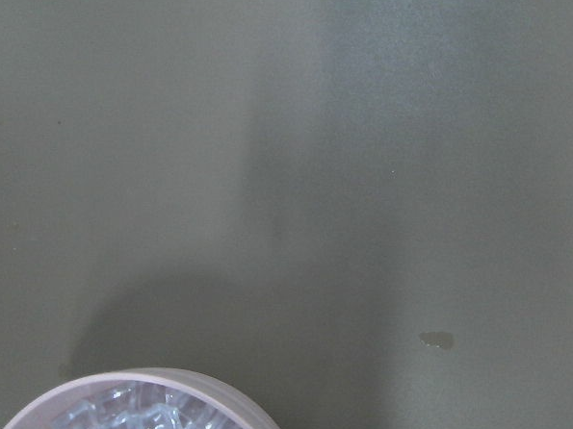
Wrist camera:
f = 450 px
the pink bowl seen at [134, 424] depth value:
273 millimeters.
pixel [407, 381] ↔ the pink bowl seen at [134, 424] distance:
177 millimeters.
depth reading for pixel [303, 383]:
309 millimeters.
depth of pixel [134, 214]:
340 millimeters.
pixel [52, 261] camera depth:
351 millimeters.
